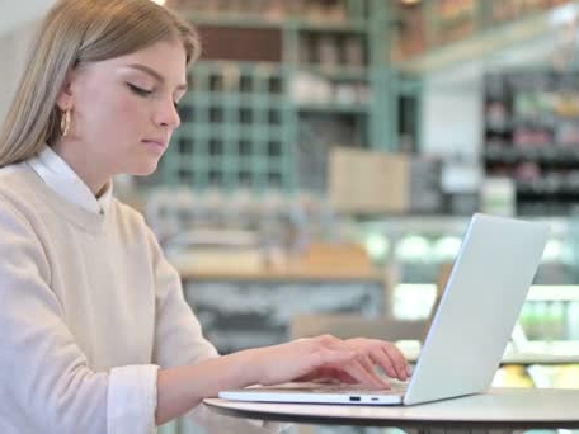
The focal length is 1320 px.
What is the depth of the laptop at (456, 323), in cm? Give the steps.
Opposite edges: (221, 397), (547, 224)
Real size ≈ 41.6 cm
Size in pixels = √((547 − 221)² + (397 − 224)²) = 369 px
Distance from the camera = focal length × real size ÷ size in pixels = 1320 × 41.6 ÷ 369 = 148.8 cm
